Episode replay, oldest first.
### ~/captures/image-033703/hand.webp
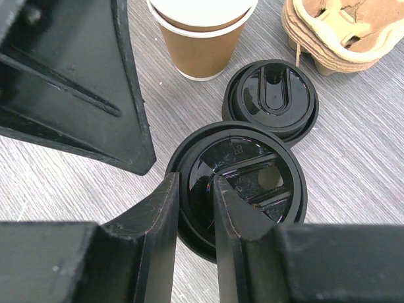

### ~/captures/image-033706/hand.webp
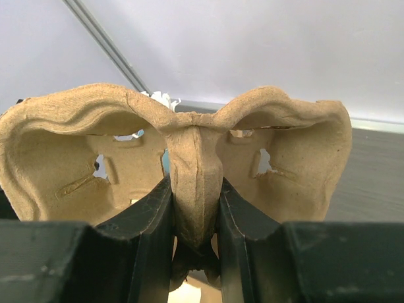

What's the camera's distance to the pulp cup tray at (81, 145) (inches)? 5.9
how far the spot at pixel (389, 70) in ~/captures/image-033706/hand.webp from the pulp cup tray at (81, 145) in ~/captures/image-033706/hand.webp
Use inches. 21.5
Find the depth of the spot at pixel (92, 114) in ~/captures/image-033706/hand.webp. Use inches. 4.1
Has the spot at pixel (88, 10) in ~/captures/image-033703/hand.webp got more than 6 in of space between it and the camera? no
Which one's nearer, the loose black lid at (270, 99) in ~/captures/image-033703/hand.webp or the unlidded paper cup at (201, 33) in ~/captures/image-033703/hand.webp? unlidded paper cup
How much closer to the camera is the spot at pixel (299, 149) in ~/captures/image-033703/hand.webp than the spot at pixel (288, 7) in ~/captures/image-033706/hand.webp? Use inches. 7.8
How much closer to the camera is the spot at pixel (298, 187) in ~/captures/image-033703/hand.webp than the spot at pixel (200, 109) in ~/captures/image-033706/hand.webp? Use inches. 26.7
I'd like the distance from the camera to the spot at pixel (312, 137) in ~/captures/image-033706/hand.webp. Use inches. 5.7
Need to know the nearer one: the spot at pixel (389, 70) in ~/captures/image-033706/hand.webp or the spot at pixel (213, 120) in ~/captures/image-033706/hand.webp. spot at pixel (213, 120) in ~/captures/image-033706/hand.webp
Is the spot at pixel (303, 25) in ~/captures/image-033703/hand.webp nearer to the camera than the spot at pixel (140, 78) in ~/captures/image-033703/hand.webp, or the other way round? spot at pixel (303, 25) in ~/captures/image-033703/hand.webp
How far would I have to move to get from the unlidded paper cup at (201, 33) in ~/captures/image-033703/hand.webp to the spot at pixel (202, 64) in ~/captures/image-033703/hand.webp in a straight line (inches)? 2.0
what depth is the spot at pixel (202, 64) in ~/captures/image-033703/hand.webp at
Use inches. 9.3
